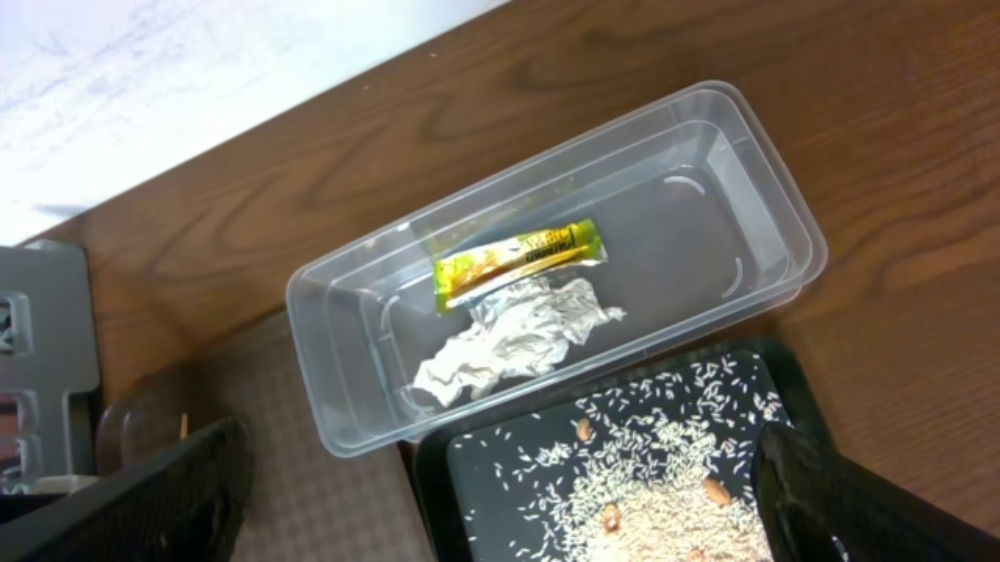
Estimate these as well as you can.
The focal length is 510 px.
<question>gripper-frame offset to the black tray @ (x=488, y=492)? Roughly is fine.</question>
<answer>left by 0 in / down by 9 in / forward by 8 in</answer>
